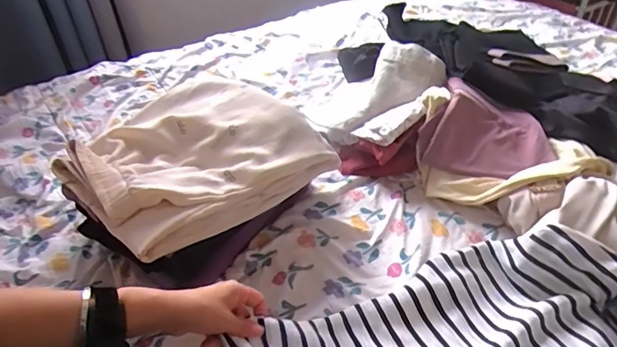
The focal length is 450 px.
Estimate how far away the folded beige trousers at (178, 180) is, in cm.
69.4
